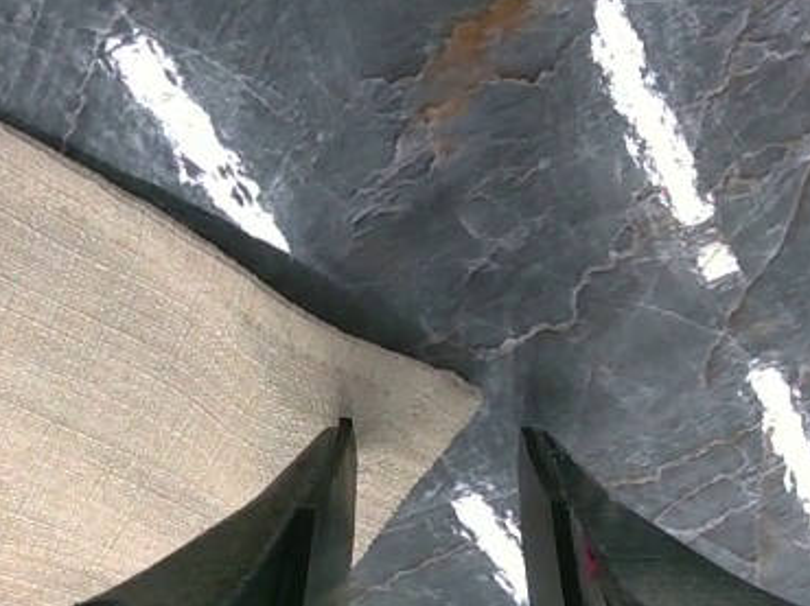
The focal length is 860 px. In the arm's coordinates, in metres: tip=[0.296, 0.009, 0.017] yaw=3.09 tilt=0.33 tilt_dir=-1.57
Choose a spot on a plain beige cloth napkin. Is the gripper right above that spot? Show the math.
Plain beige cloth napkin: at (20, 386)
Going straight down, the gripper lands at: (436, 424)
Error right in the image ≈ -0.074 m
Error up in the image ≈ 0.008 m
Image right, in the arm's axes = (cos(yaw), sin(yaw)) = (cos(3.09), sin(3.09)) = (-0.999, 0.052)
Image up, in the arm's axes = (-sin(yaw), cos(yaw)) = (-0.052, -0.999)
Move = error right * image right + error up * image up = -0.074 * (-0.999, 0.052) + 0.008 * (-0.052, -0.999) = (0.074, -0.012) m
Goal = tip + move = (0.296, 0.009) + (0.074, -0.012) = (0.370, -0.003) m
Length of the move = sqrt(0.074^2 + (-0.012)^2) = 0.075 m
Lined up (within 0.02 m)? 0.075 >= 0.02, so no
